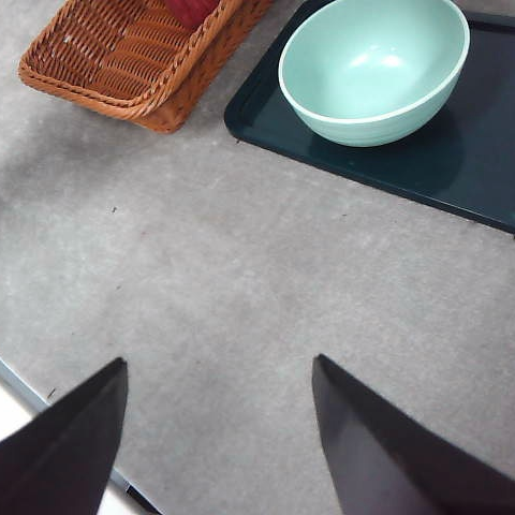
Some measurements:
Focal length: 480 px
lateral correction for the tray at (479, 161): Right
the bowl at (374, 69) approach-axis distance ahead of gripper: 29.3 centimeters
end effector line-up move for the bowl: Right 12.0 centimeters / up 7.1 centimeters
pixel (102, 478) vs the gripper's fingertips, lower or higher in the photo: Lower
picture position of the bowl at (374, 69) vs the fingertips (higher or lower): Higher
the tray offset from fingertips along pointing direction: 21.4 centimeters
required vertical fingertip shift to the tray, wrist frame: Up 1.5 centimeters
